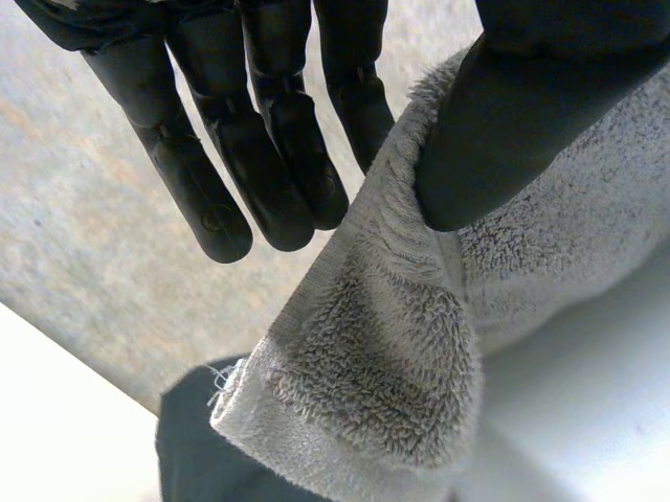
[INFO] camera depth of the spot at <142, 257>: 66.1 cm.
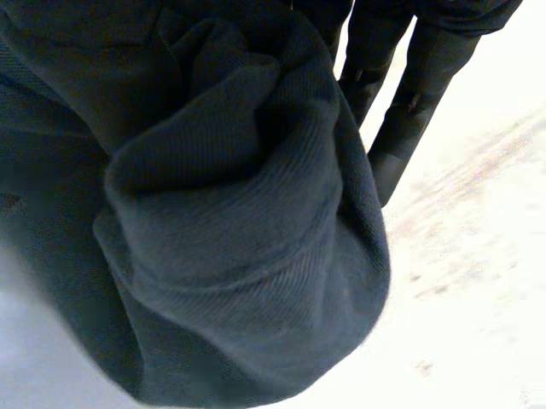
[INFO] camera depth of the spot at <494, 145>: 56.5 cm.
